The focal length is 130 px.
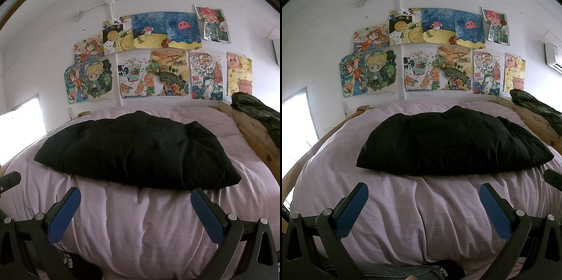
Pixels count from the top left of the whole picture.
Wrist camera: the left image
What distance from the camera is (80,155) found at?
26.7 cm

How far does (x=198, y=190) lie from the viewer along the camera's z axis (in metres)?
0.097

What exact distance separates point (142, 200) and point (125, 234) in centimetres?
7.5

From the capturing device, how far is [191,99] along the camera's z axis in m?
0.905

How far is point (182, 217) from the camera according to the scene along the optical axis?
19.3 centimetres

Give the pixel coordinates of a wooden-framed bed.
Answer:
(267, 146)

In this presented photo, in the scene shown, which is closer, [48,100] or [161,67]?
[161,67]

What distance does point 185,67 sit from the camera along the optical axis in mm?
811

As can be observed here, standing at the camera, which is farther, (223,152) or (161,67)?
(161,67)

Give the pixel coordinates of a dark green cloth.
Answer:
(267,118)

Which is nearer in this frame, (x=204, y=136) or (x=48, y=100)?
(x=204, y=136)

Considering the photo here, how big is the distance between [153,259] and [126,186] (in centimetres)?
16.3

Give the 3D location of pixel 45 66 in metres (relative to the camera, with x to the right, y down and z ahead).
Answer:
(-0.961, -0.789, 0.953)

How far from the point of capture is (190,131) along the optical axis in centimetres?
34.5

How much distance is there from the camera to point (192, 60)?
0.779 m

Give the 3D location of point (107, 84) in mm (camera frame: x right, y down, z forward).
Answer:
(-252, -443, 966)

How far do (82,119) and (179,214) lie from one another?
2.268 ft

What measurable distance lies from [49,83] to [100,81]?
617 millimetres

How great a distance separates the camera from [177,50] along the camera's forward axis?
0.766m
